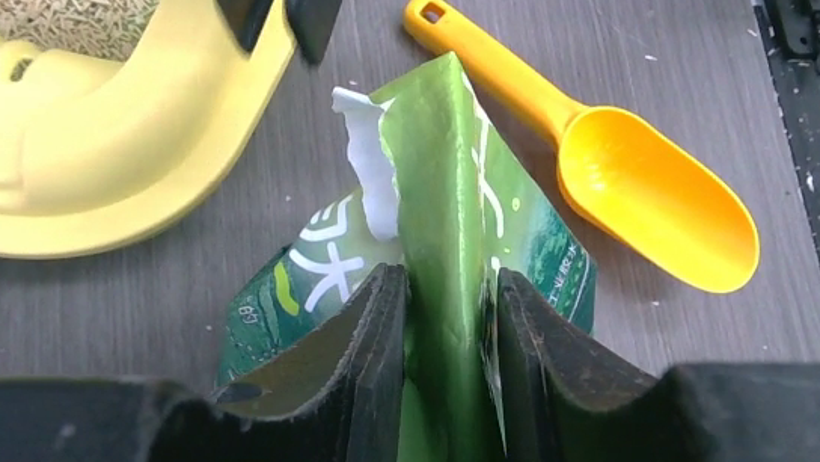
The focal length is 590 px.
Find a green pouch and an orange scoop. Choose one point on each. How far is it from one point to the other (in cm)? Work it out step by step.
Green pouch: pixel (448, 206), depth ≈ 12.6 cm
Orange scoop: pixel (624, 175), depth ≈ 32.8 cm
Difference in the image plane ≈ 9.4 cm
Depth difference = 32.8 - 12.6 = 20.2 cm
Total distance = √(difference in the image plane² + depth difference²) = √(9.4² + 20.2²) = 22.3 cm
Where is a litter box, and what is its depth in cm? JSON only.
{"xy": [98, 148], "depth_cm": 18.1}
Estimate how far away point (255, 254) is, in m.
0.29
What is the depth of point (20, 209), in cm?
18.1
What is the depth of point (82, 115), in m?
0.18
